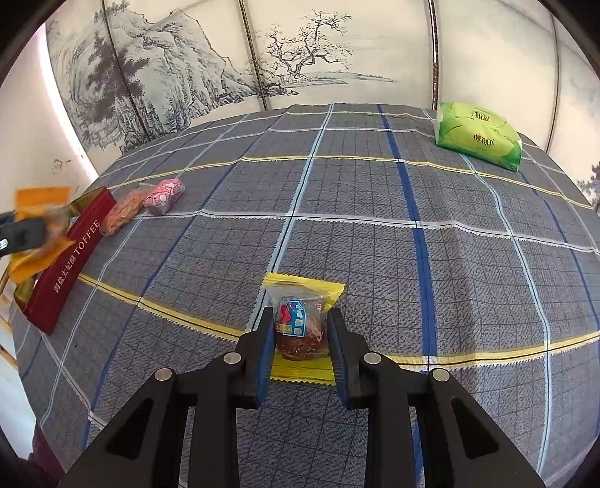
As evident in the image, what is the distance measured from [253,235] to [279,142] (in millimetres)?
195

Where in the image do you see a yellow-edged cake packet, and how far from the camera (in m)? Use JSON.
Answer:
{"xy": [300, 319], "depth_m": 0.106}

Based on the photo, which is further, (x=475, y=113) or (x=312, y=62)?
(x=312, y=62)

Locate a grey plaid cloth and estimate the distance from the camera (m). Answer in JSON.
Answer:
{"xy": [375, 225], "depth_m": 0.175}

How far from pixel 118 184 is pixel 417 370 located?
0.59 m

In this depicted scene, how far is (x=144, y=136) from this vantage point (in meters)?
0.67

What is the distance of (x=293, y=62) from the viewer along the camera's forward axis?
471 mm

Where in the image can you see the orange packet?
[42, 200]

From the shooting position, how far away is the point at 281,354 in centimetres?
11.0

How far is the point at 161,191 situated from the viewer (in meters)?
0.23

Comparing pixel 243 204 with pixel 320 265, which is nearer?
pixel 320 265

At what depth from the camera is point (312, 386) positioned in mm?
106

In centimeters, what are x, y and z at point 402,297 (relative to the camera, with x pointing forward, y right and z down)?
(13.1, 6.3, 2.7)

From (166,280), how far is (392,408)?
18.3cm

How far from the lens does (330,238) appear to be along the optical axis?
172 mm

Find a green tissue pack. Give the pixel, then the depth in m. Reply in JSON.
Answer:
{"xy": [478, 136], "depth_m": 0.207}

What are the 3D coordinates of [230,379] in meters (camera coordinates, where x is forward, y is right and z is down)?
(0.068, -0.024, 0.043)

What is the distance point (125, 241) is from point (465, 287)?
1.121ft

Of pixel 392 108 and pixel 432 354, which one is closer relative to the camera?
pixel 432 354

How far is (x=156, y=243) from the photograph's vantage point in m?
0.21

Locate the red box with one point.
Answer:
[69,258]

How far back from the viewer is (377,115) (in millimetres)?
366
